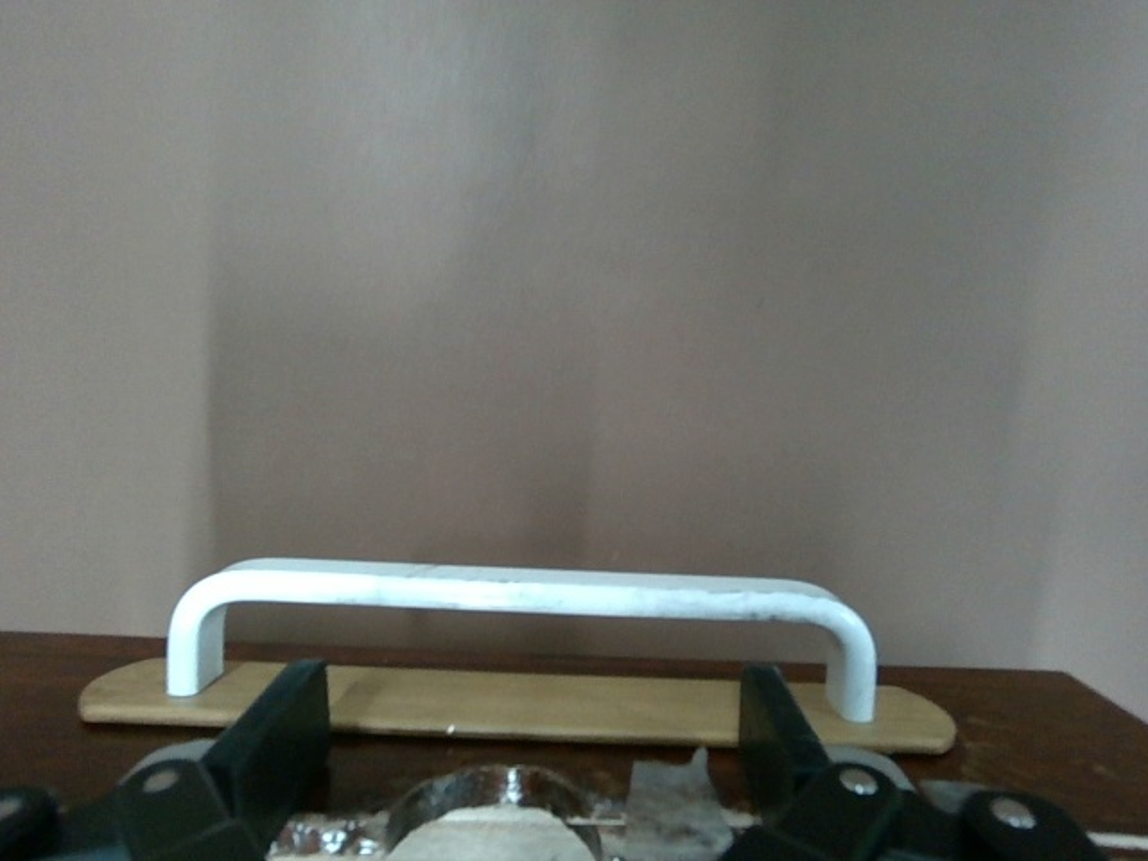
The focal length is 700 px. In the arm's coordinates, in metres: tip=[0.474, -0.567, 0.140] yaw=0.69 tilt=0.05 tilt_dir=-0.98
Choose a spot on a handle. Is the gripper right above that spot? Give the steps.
Handle: pixel (280, 582)
Spot straight below the gripper: (535, 701)
Error right in the picture ≈ -0.061 m
Error up in the picture ≈ 0.028 m
Picture right, in the arm's axes = (cos(yaw), sin(yaw)) = (cos(0.69), sin(0.69)) = (0.771, 0.637)
Picture up, in the arm's axes = (-sin(yaw), cos(yaw)) = (-0.637, 0.771)
Move = error right × picture right + error up × picture up = -0.061 × (0.771, 0.637) + 0.028 × (-0.637, 0.771) = (-0.065, -0.017) m
Goal = tip + move = (0.474, -0.567) + (-0.065, -0.017) = (0.409, -0.584) m
Distance to move = √((-0.065)² + (-0.017)²) = 0.067 m
Lined up (within 0.02 m)? 0.067 ≥ 0.02, so no
